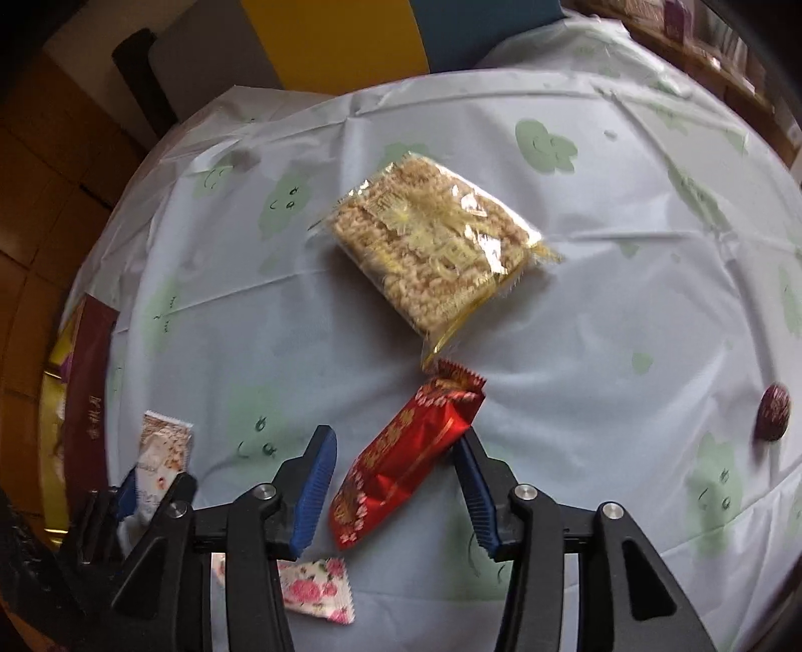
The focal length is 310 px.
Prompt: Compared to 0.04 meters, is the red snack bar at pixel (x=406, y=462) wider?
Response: No.

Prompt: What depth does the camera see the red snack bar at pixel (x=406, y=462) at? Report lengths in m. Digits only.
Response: 0.103

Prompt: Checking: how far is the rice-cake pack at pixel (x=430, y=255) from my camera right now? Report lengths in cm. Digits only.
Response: 13.0

